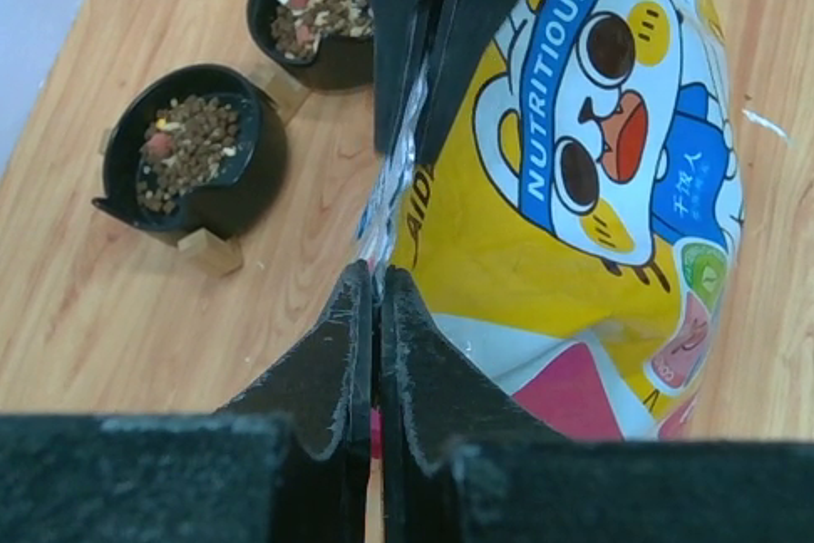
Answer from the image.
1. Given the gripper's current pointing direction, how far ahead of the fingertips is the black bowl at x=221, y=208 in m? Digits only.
0.210
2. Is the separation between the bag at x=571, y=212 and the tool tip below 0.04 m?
no
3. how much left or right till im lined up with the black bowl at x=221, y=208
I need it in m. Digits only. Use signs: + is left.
0.105
